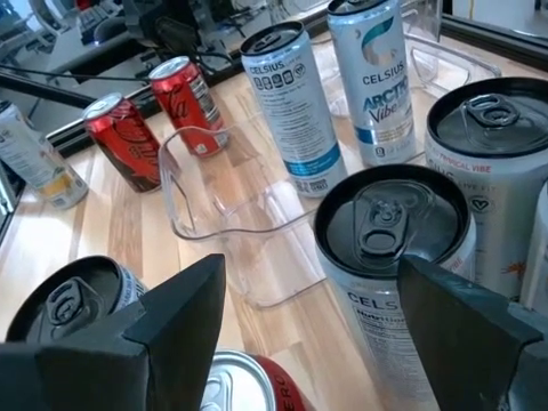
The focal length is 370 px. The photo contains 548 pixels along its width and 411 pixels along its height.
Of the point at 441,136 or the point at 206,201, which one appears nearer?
the point at 441,136

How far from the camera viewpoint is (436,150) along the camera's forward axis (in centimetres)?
15.4

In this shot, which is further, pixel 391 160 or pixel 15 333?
pixel 391 160

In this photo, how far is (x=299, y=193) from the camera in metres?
0.39

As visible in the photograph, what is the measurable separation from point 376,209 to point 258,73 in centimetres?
19.0

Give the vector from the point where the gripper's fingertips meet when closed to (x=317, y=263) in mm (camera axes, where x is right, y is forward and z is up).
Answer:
(27, 216, -31)

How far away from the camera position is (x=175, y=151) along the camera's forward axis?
1.873 feet

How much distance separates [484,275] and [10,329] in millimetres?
221

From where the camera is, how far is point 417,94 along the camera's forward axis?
0.46 meters

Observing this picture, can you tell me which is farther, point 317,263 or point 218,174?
point 218,174

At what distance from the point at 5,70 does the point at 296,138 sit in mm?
610

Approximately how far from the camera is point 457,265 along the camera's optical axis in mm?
118

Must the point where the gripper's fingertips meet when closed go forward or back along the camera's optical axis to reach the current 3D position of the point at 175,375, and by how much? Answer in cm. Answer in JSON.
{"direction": "back", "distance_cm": 3.9}

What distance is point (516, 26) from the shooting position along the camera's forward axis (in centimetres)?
217.2

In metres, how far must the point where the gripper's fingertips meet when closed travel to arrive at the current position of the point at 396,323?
0.05

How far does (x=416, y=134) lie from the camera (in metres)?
0.40

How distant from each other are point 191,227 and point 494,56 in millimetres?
428

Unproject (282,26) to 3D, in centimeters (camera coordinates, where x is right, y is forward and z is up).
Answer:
(0.7, 30.0, 14.5)

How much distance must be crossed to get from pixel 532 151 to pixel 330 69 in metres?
0.49

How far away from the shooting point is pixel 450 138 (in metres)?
0.16

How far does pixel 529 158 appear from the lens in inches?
5.24

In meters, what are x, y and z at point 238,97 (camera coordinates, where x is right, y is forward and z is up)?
(-0.061, 0.633, 0.184)

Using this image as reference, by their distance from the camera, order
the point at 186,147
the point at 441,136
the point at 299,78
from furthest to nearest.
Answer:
the point at 186,147 → the point at 299,78 → the point at 441,136

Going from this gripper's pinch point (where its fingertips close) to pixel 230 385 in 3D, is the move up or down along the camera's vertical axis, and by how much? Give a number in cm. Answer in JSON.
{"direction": "down", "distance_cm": 5.0}

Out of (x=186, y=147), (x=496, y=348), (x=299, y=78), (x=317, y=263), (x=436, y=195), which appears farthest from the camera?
(x=186, y=147)

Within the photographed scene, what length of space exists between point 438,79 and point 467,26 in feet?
0.38

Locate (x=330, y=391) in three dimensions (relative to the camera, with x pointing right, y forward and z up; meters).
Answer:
(0.038, 0.245, -0.124)
